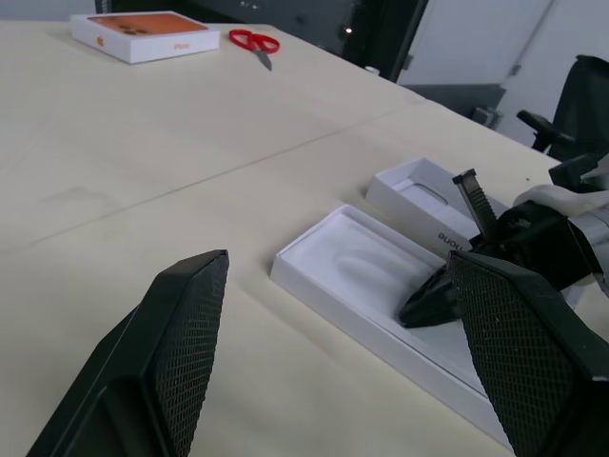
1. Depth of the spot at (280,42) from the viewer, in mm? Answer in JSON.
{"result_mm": 738}
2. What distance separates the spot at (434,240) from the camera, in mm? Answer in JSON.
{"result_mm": 330}
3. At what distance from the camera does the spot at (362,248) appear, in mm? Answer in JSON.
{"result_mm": 297}
